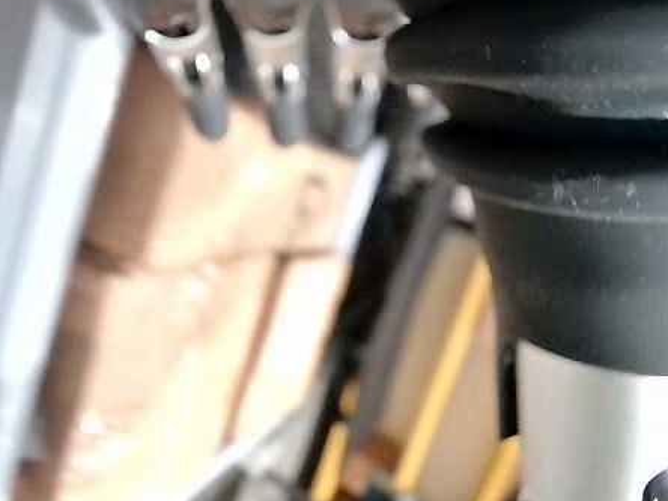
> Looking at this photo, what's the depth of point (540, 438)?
approx. 70 mm
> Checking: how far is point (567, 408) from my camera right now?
approx. 65 mm
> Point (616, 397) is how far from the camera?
approx. 62 mm
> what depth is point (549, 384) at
approx. 67 mm
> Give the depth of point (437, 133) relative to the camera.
approx. 68 mm
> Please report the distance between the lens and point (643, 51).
approx. 48 mm
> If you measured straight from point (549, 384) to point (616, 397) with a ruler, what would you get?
approx. 8 mm
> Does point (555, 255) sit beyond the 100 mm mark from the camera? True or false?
false
